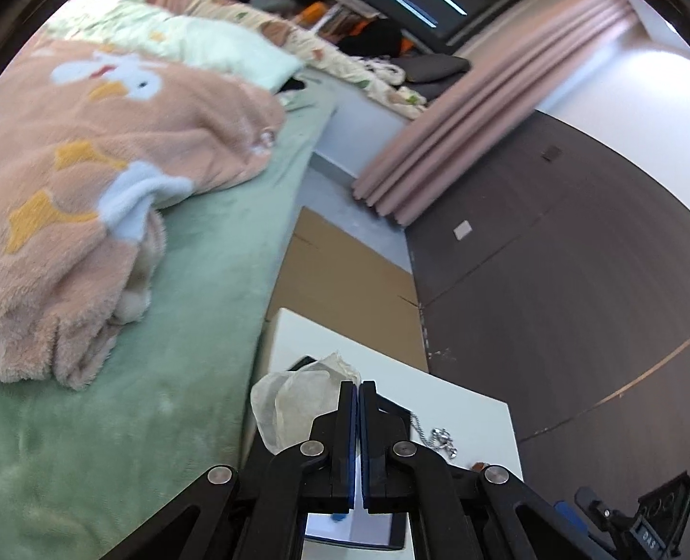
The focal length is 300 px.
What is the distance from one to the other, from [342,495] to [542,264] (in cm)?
109.5

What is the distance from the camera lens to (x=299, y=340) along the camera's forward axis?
273 mm

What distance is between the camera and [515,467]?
13.69 inches

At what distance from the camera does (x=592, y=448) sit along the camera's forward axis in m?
0.457

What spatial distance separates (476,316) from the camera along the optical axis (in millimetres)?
1050

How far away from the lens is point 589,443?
1.544ft

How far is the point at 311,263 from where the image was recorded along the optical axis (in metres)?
1.098

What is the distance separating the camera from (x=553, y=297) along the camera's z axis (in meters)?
0.797

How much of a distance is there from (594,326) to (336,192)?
138.8 cm

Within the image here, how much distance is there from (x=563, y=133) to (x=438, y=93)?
73.7 centimetres

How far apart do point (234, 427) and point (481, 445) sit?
337 mm

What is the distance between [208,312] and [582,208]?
118.2 centimetres

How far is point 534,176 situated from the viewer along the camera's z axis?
1089 mm

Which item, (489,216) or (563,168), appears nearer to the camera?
(563,168)

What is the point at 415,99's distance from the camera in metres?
1.354

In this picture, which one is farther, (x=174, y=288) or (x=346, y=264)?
(x=346, y=264)

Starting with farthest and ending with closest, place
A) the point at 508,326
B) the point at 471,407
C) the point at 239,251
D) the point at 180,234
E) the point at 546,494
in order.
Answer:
the point at 508,326 > the point at 546,494 > the point at 471,407 > the point at 239,251 > the point at 180,234

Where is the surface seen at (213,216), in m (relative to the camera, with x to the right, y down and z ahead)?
(-0.146, -0.074, 0.304)

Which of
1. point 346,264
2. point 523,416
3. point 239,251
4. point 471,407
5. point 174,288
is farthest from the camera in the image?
point 346,264

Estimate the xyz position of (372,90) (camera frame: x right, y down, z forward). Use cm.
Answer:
(13.0, -99.8, 131.3)

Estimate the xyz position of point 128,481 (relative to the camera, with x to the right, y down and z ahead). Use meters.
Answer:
(-0.134, 0.115, 0.110)

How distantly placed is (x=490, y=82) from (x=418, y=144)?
522 millimetres

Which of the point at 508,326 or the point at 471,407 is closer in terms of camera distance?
the point at 471,407
